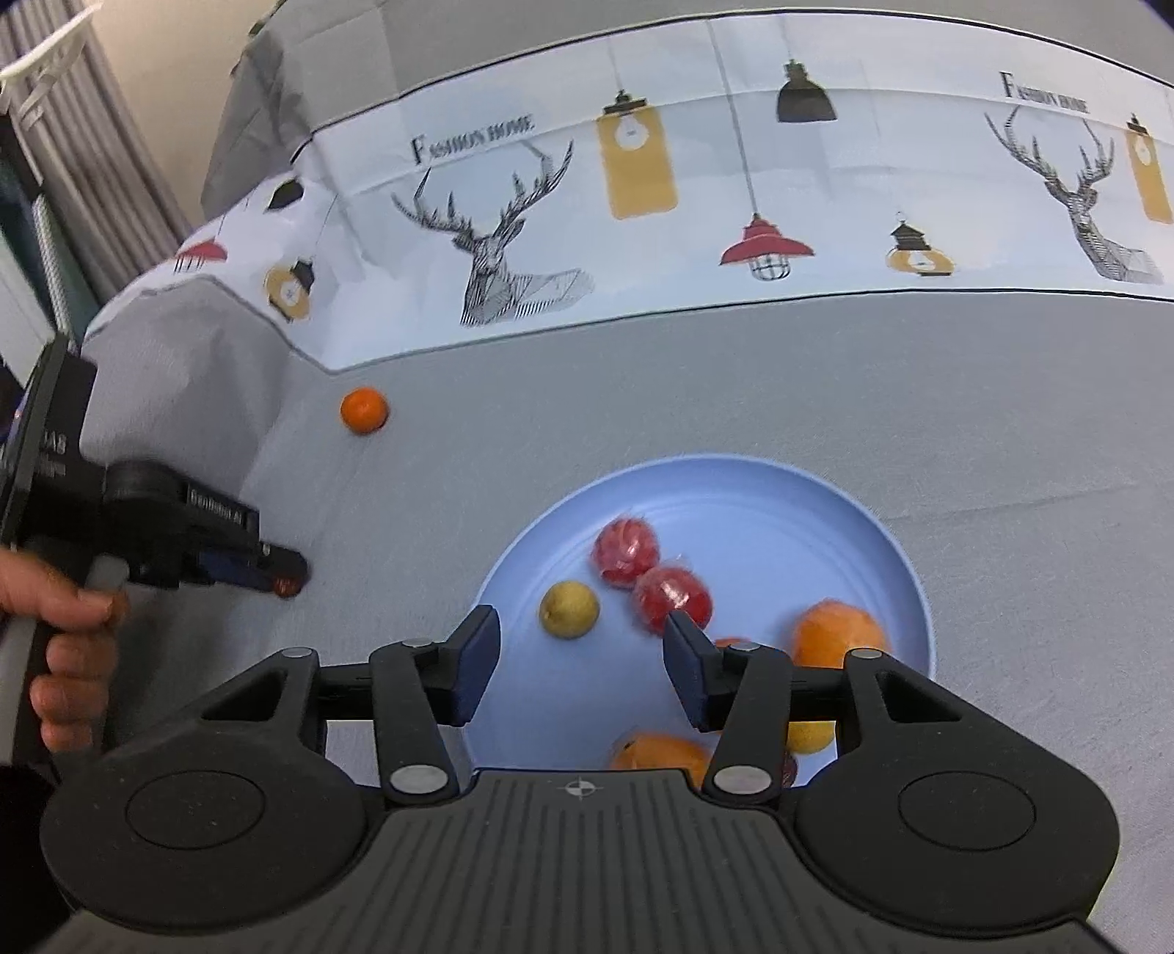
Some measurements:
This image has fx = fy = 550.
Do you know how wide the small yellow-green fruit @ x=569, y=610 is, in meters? 0.027
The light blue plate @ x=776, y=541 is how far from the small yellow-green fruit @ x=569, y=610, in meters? 0.101
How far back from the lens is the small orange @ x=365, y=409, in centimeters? 38.6
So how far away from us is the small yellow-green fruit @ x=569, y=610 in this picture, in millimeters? 236
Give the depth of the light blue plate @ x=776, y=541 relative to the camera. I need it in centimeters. 24.5
